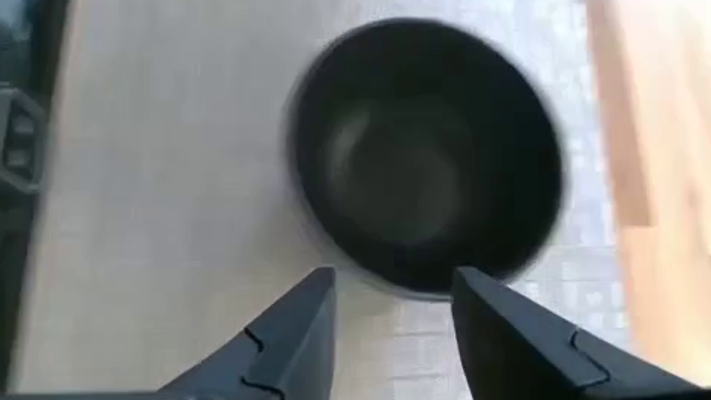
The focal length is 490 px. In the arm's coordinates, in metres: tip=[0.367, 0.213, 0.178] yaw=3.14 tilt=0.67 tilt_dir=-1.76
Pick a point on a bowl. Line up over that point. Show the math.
Bowl: at (429, 157)
Spot straight below the gripper: (327, 327)
Error right in the image ≈ 0.060 m
Error up in the image ≈ 0.102 m
Image right, in the arm's axes = (cos(yaw), sin(yaw)) = (cos(3.14), sin(3.14)) = (-1.000, 0.002)
Image up, in the arm's axes = (-sin(yaw), cos(yaw)) = (-0.002, -1.000)
Move = error right · image right + error up · image up = 0.060 · (-1.000, 0.002) + 0.102 · (-0.002, -1.000) = (-0.060, -0.102) m
Goal = tip + move = (0.367, 0.213) + (-0.060, -0.102) = (0.307, 0.111) m
Length of the move = √((-0.060)² + (-0.102)²) = 0.118 m
Lined up before the move (within 0.02 m)? 0.118 ≥ 0.02, so no
